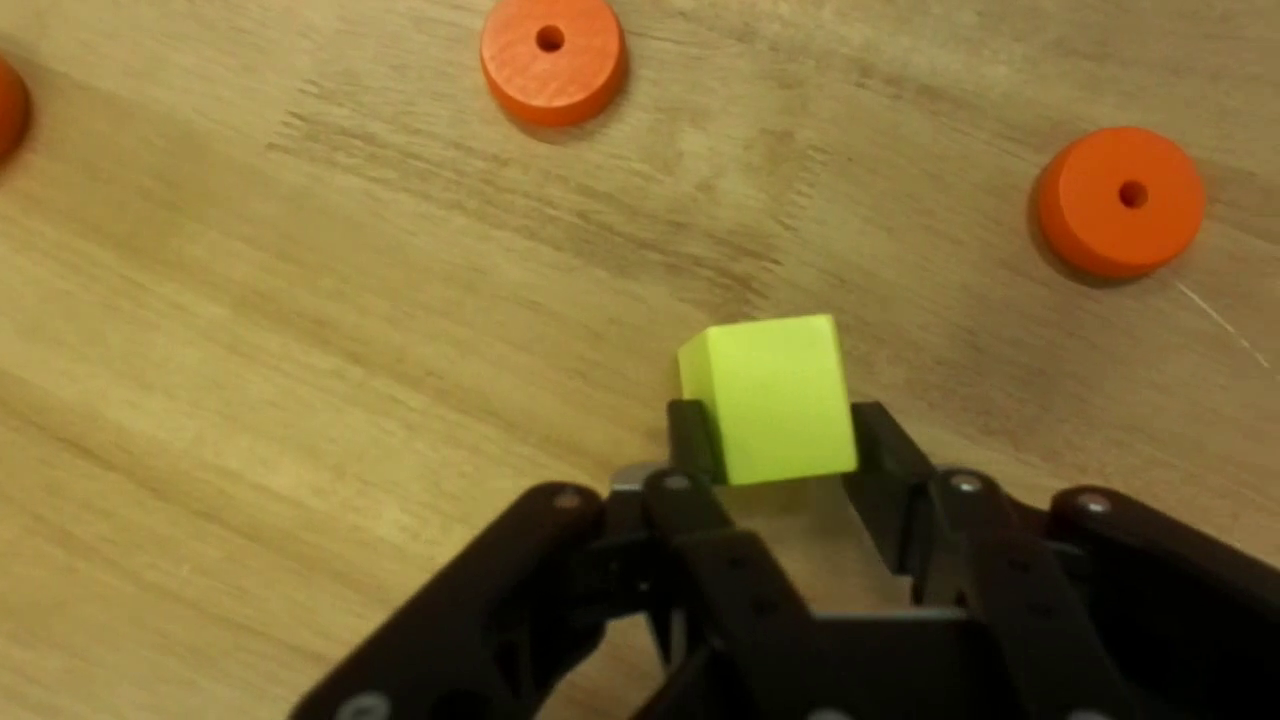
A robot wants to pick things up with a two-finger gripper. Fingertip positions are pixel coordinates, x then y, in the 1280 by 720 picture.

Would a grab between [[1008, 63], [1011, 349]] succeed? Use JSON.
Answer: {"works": false, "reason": "slips"}

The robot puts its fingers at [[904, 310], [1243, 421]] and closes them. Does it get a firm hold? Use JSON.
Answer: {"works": false, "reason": "misses"}

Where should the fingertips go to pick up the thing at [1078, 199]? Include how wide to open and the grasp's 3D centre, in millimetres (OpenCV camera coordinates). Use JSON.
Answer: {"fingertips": [[1044, 112], [1174, 310]], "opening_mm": 59, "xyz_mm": [117, -39, 185]}

